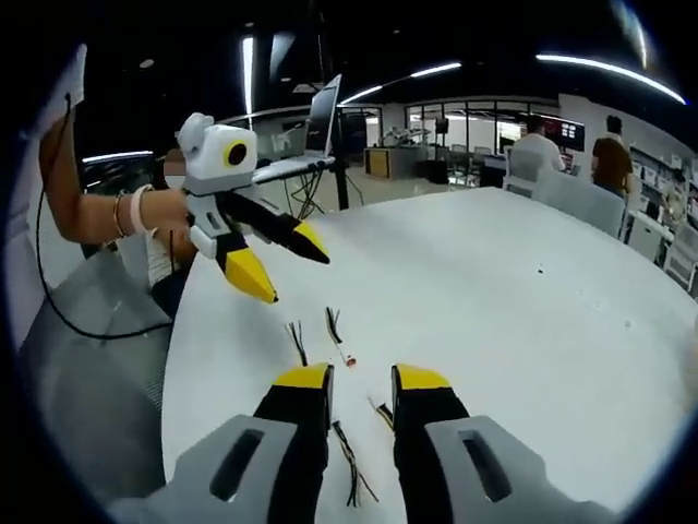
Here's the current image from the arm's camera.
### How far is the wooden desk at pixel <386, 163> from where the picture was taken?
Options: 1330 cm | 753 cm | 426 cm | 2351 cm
426 cm

